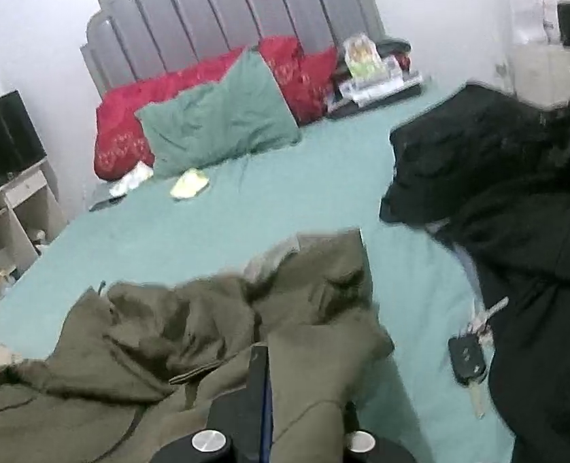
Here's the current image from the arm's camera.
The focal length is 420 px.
What is the distance between the camera and the key located at (467,361)? I need it in millimeters.
379mm
Compared to the spot at (436,420), how much farther from the lens is the spot at (351,155)? I need it in millimeters.
679mm
Estimate how far from the lens the spot at (468,351) is. I need it in millimeters.
388mm
Which is closer to the camera if you compare the spot at (182,3) and the spot at (380,232)?
The spot at (380,232)
Can you see whether the spot at (152,182) or the spot at (498,242) is farther from the camera?
The spot at (152,182)
Calculate the distance from the key located at (467,361) to the spot at (498,242). I need it in millimeters.
138mm
Q: distance between the spot at (468,351) and the spot at (152,182)? I need it in millimeters.
1317mm
